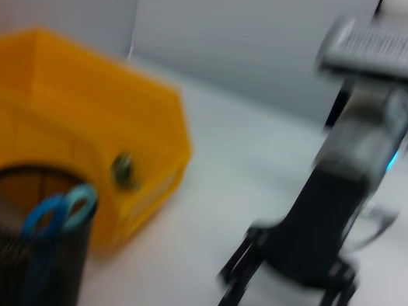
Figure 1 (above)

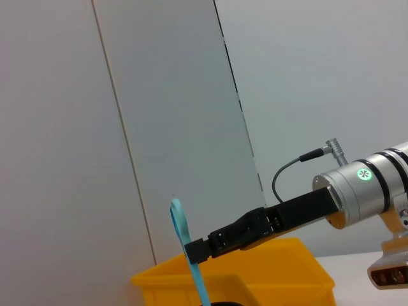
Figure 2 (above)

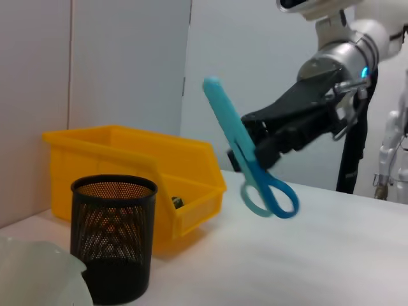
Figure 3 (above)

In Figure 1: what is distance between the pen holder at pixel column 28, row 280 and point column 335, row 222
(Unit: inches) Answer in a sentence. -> The distance is about 8.6 inches.
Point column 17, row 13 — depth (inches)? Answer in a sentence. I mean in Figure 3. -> Point column 17, row 13 sits about 18.4 inches away.
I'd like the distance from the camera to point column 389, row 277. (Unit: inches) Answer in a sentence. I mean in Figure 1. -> It's about 20.3 inches away.
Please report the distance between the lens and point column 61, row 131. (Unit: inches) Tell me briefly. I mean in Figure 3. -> Somewhere near 21.1 inches.
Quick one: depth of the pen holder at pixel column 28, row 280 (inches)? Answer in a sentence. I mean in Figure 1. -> It's 12.2 inches away.
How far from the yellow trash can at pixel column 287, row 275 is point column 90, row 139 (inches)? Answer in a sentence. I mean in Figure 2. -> The distance is about 12.7 inches.
